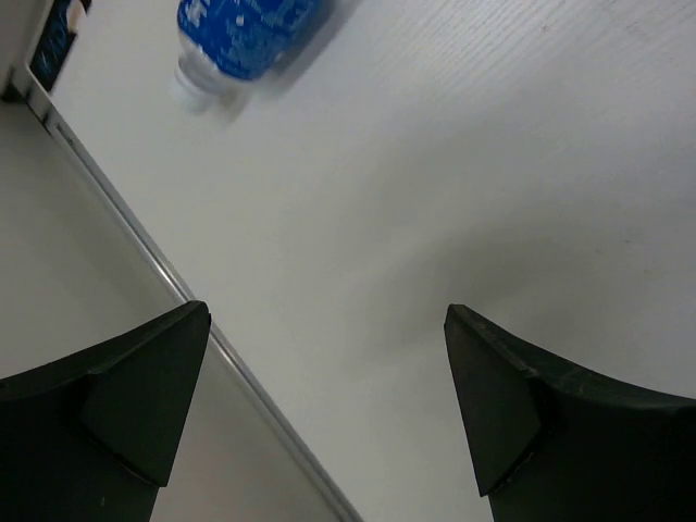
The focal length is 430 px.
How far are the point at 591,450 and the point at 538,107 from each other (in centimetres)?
21.5

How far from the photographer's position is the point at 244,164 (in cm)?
32.6

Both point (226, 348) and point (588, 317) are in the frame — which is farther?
point (226, 348)

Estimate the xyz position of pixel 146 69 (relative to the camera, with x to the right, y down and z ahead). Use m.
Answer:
(-0.153, -0.155, 0.335)

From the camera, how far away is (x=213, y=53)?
0.786 feet

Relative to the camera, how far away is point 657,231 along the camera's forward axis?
0.227 m

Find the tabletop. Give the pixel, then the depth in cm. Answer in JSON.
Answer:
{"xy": [457, 163], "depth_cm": 25.9}

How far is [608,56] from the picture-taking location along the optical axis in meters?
0.210

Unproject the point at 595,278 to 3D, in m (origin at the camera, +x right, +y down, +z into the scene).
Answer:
(0.150, 0.008, 0.248)

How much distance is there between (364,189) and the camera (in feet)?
0.954

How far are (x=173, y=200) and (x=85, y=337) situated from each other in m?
0.161

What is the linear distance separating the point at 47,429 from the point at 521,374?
8.7 centimetres

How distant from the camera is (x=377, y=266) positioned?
30.7 cm

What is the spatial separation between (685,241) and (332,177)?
20.8 cm

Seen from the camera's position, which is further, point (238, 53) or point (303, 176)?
point (303, 176)

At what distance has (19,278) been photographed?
0.384m

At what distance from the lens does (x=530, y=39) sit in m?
0.221

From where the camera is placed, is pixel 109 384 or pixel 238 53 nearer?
pixel 109 384
